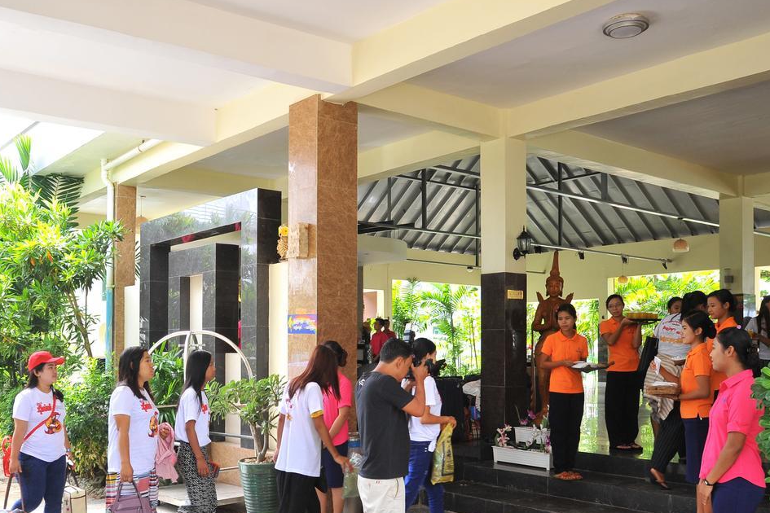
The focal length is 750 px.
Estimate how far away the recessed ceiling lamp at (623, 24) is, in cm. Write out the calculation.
Opposite edges: (602, 30), (650, 22)
True size: about 38.6 cm
Apparent size = sqrt((650 - 602)^2 + (30 - 22)^2) = 49 px
Distance = focal length * true size / apparent size = 750 * 38.6 / 49 = 590.8 cm
